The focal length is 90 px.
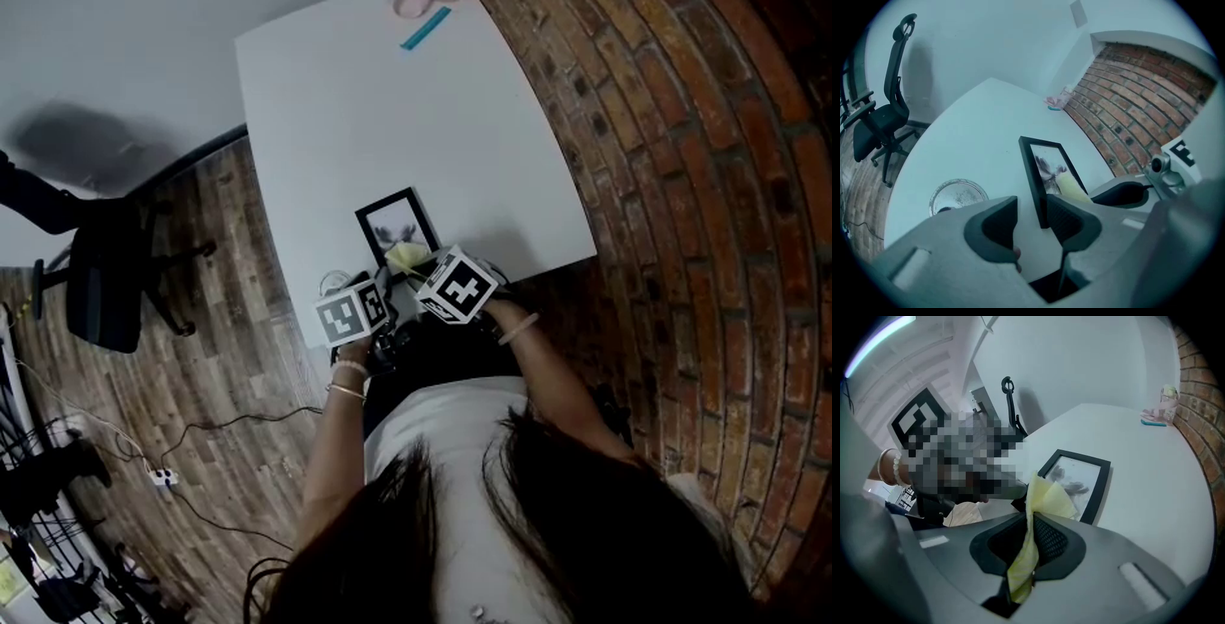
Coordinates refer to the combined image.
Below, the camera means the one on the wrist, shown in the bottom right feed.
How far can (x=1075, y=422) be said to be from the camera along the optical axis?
0.993 feet

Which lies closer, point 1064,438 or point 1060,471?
point 1060,471

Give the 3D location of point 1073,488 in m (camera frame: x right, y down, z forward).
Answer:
(0.063, 0.031, 0.128)

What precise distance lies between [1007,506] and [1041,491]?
76 mm

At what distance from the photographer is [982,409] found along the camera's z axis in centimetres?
240.4

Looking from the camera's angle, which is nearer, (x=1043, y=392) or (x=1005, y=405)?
(x=1043, y=392)

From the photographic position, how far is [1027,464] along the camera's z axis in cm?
21.6

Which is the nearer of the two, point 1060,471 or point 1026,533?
point 1026,533

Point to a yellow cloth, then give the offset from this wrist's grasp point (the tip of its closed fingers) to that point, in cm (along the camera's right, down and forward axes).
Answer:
(1047, 500), offset (2.8, -0.9, 1.0)

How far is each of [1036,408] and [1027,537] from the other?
1.251 metres

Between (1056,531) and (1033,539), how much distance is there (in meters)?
0.051

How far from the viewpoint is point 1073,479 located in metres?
0.138

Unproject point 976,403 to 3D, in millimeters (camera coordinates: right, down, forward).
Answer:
(-2020, -2352, 2603)

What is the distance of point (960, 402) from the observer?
2812 mm

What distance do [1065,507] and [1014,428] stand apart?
104.1 cm

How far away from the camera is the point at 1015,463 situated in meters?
0.232

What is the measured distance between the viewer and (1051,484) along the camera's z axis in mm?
127

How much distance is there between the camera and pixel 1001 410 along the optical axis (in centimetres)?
160.3
